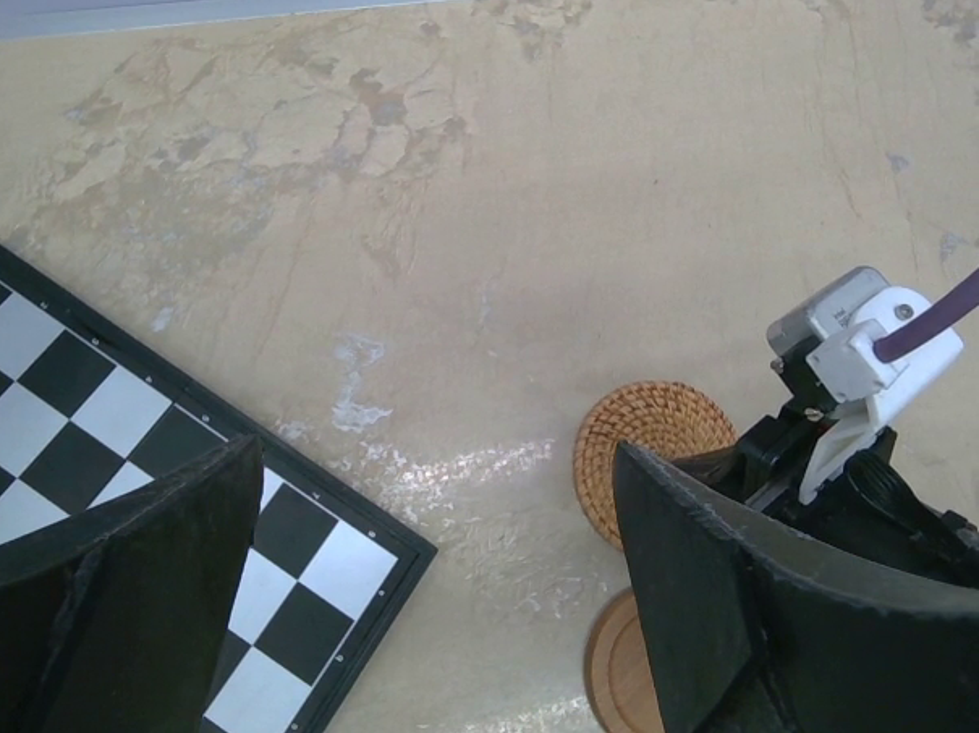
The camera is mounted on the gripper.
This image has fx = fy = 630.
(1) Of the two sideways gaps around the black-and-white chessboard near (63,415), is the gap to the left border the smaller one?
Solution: yes
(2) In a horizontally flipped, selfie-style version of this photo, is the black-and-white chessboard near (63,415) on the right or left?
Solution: right
